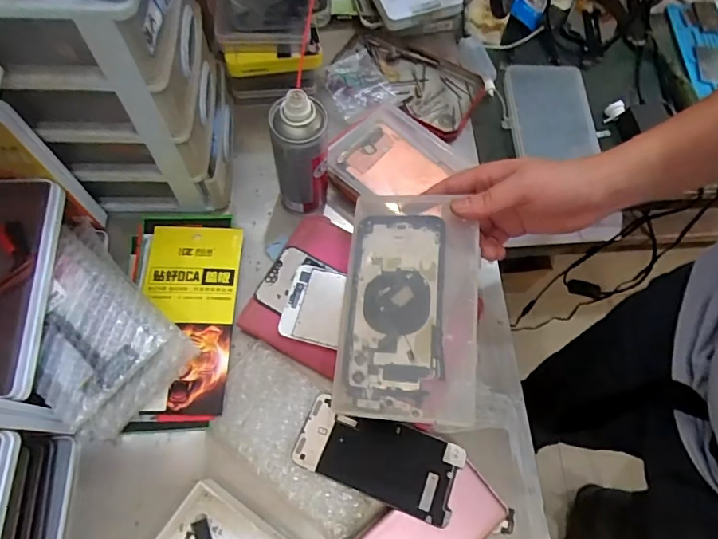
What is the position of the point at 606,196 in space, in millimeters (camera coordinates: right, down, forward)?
(191, -56, 365)

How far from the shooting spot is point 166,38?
13.42 inches

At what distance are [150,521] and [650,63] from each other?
0.823 metres

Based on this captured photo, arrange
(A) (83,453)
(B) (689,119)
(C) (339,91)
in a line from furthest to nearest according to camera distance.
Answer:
(C) (339,91), (A) (83,453), (B) (689,119)

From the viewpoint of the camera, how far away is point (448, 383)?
35.3 cm

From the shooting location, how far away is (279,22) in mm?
487

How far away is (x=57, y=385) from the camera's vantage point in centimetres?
36.5

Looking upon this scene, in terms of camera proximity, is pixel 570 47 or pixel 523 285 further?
pixel 523 285

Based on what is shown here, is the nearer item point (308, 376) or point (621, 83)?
point (308, 376)

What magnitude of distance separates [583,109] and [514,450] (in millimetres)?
428

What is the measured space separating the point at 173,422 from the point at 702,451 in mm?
454

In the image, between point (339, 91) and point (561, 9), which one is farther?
point (561, 9)

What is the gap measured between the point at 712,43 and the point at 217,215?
73.0cm

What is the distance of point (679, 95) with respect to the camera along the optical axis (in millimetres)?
642

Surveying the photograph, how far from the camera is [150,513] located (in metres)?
0.403

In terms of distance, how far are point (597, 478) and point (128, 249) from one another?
1179 millimetres

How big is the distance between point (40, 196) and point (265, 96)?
26.0 centimetres

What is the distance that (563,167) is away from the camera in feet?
1.198

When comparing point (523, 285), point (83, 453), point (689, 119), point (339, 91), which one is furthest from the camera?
point (523, 285)

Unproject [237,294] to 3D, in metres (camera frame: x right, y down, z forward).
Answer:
(-0.121, 0.025, 0.469)

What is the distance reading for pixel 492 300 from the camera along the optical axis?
1.617 feet

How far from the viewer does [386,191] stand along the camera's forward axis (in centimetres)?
49.8

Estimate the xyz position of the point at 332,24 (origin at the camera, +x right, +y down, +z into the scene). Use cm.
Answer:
(-3.3, -30.7, 59.1)
